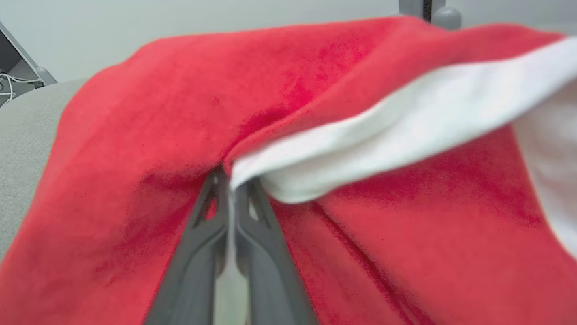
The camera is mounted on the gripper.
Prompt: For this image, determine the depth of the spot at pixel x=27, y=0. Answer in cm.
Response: The spot at pixel x=27, y=0 sits about 71 cm away.

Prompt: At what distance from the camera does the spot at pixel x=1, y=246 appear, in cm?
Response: Looks like 22 cm.

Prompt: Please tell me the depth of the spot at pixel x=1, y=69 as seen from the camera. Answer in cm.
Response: It's roughly 176 cm from the lens.

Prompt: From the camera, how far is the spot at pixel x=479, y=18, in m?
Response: Maybe 0.53 m.

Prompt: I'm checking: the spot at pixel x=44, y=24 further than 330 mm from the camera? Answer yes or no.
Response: yes

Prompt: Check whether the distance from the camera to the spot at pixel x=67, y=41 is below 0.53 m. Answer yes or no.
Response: no

